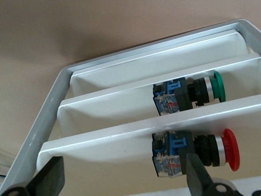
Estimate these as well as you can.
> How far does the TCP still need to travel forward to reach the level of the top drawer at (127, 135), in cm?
Only counting the approach direction, the top drawer at (127, 135) is forward of the fingertip plane by 3.5 cm.
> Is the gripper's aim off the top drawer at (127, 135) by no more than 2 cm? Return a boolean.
True
